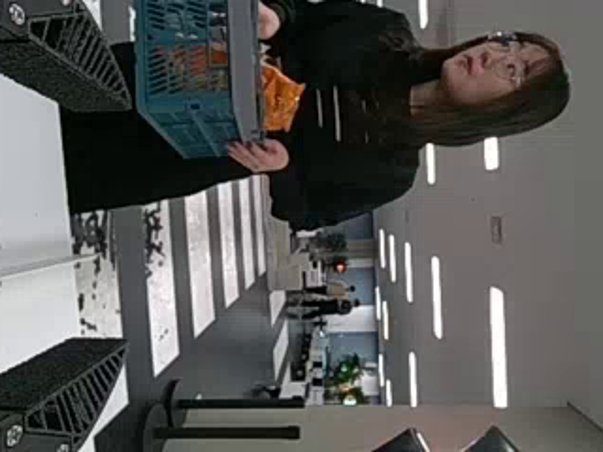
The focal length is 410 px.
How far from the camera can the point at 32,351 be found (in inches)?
20.29

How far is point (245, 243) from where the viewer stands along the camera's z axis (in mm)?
5216

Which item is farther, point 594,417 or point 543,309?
point 543,309

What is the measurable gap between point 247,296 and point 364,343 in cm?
624.6

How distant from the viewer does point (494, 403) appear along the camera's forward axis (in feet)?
13.747

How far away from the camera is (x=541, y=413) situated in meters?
2.814

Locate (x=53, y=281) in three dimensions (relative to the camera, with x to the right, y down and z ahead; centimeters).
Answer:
(-35.4, 7.9, 56.3)

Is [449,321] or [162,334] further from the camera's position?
[449,321]

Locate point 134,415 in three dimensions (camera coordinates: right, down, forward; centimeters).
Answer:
(-92.7, 105.5, 222.0)

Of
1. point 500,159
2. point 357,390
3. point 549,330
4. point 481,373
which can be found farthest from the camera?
point 357,390

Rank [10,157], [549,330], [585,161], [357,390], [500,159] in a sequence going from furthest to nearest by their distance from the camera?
[357,390], [500,159], [549,330], [585,161], [10,157]

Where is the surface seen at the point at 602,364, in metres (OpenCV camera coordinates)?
(1.818, 0.841, 2.555)

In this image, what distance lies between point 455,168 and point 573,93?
2606 millimetres

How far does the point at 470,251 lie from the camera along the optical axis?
4829 mm

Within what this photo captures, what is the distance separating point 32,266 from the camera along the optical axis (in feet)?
1.681

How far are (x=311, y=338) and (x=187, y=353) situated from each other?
797.7cm

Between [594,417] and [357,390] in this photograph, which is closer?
[594,417]

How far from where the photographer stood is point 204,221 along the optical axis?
3.594 m

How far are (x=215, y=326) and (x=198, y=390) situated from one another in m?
0.662

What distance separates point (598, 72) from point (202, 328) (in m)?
3.260

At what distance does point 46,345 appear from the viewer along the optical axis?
0.542 meters

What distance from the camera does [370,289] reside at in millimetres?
10680

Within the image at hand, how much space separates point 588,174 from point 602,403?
4.625 feet
